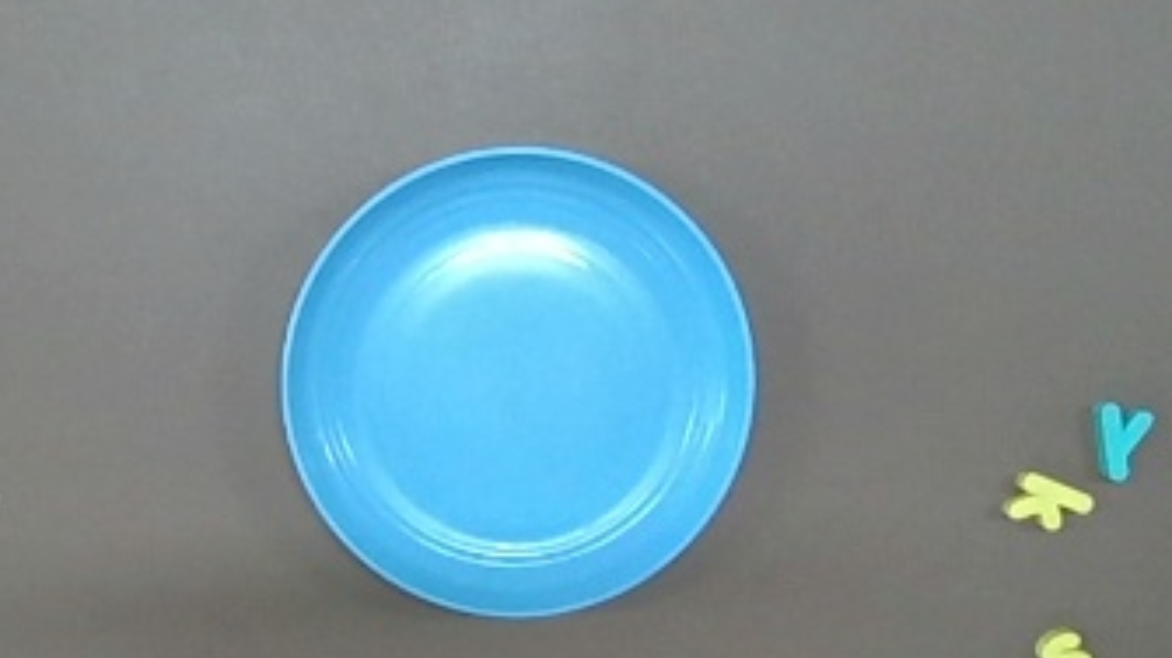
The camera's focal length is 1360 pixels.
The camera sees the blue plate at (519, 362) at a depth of 23 inches.
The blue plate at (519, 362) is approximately 8 inches in width.
